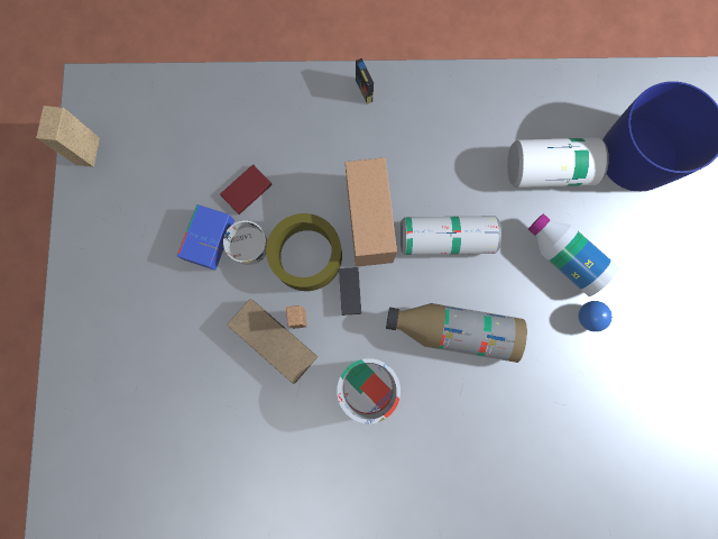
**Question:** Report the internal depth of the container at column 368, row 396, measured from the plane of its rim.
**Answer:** 66 mm

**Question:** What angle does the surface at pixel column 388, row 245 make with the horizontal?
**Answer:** 1 deg

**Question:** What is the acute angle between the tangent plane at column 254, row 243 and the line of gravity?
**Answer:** 90 deg

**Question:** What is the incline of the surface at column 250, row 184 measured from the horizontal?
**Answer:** 0 deg

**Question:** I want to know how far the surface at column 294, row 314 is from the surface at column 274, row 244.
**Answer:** 104 mm

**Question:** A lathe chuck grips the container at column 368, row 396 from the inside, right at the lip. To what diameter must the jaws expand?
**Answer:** 70 mm

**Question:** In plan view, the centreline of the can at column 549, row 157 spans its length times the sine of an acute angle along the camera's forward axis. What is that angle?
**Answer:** 2 deg

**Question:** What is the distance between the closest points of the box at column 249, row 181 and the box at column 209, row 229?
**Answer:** 10 mm

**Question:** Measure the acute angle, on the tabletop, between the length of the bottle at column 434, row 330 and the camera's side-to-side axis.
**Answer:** 10 deg

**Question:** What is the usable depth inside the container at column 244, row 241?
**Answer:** 26 mm

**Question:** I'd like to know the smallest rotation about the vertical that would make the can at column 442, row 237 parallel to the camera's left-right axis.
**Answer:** 1 deg

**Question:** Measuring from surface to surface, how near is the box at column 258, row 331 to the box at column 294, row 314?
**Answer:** 7 mm

